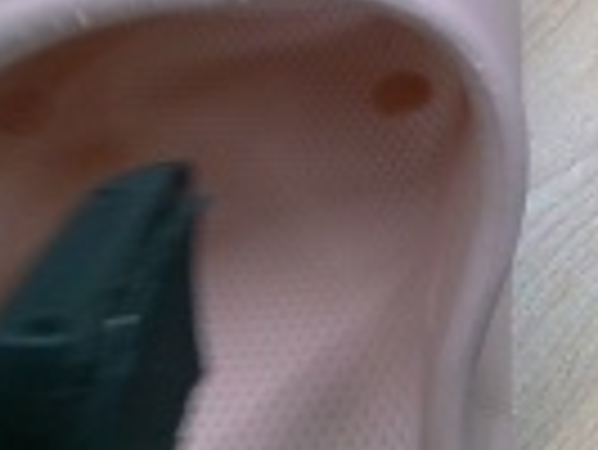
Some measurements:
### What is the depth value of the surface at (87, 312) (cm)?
Approximately 7.5 centimetres.

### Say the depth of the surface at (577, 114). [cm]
Approximately 19.0 centimetres.

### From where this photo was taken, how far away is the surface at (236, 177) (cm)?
Approximately 18.2 centimetres.

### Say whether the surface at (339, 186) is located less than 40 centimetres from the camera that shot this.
Yes.

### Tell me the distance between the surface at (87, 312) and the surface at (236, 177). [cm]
Approximately 10.8 centimetres.

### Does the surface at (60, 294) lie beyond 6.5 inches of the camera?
No.

